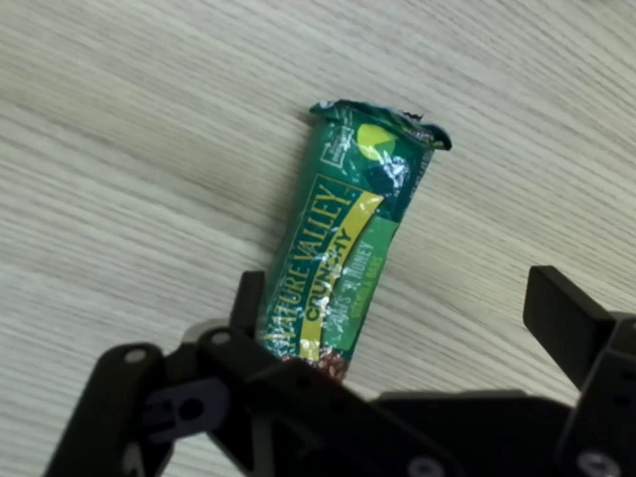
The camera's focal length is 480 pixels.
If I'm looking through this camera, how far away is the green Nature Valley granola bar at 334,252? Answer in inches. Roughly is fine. Its depth is about 7in.
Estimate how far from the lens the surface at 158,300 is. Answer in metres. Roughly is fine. Roughly 0.19m.
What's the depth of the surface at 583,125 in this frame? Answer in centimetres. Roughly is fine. 21cm, roughly.
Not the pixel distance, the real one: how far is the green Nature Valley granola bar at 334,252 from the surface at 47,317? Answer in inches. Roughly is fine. It's about 4in.
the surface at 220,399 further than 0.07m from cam Yes
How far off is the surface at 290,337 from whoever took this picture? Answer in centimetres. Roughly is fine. I'd estimate 18cm.
